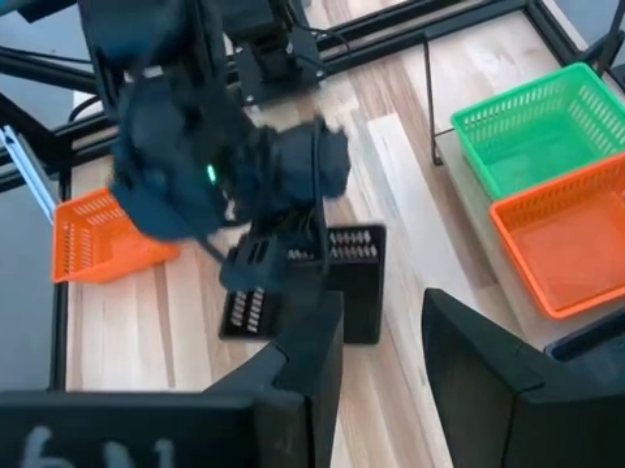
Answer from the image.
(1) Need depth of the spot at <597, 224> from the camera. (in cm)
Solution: roughly 40.0 cm
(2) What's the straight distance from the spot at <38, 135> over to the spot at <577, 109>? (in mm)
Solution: roughly 714 mm
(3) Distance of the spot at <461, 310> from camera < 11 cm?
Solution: yes
